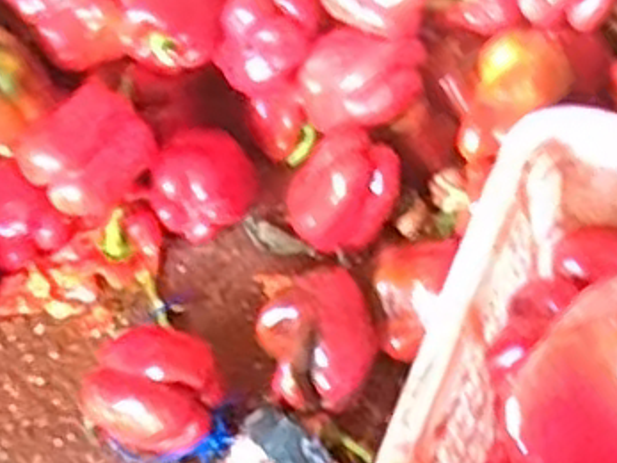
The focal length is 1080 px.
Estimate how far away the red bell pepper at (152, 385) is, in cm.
85.3
